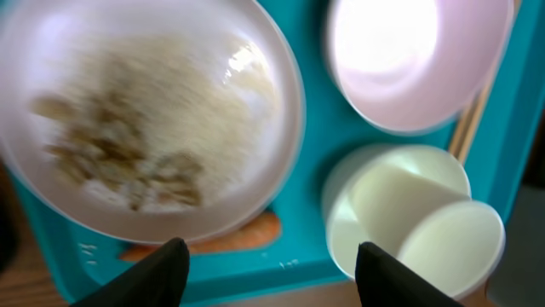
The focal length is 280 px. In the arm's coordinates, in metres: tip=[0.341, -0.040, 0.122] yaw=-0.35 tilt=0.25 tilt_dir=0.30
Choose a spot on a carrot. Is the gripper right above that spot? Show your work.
Carrot: pixel (258, 234)
Spot straight below the gripper: (240, 151)
Error right in the picture ~ 0.011 m
Error up in the picture ~ -0.063 m
Picture right, in the arm's axes = (cos(yaw), sin(yaw)) = (cos(-0.35), sin(-0.35)) = (0.939, -0.343)
Picture up, in the arm's axes = (-sin(yaw), cos(yaw)) = (0.343, 0.939)
Move = error right * picture right + error up * picture up = 0.011 * (0.939, -0.343) + (-0.063) * (0.343, 0.939) = (-0.011, -0.063) m
Target = tip + move = (0.341, -0.040) + (-0.011, -0.063) = (0.330, -0.103) m
Length of the move = sqrt((-0.011)**2 + (-0.063)**2) = 0.064 m
Lined up (within 0.02 m)? 0.064 >= 0.02, so no
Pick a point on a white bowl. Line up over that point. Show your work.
White bowl: pixel (415, 49)
Spot straight below the gripper: (240, 151)
Error right in the picture ~ 0.136 m
Error up in the picture ~ 0.074 m
Picture right, in the arm's axes = (cos(yaw), sin(yaw)) = (cos(-0.35), sin(-0.35)) = (0.939, -0.343)
Picture up, in the arm's axes = (-sin(yaw), cos(yaw)) = (0.343, 0.939)
Move = error right * picture right + error up * picture up = 0.136 * (0.939, -0.343) + 0.074 * (0.343, 0.939) = (0.153, 0.023) m
Target = tip + move = (0.341, -0.040) + (0.153, 0.023) = (0.494, -0.017) m
Length of the move = sqrt(0.153**2 + 0.023**2) = 0.155 m
Already lined up (within 0.02 m)? 0.155 >= 0.02, so no
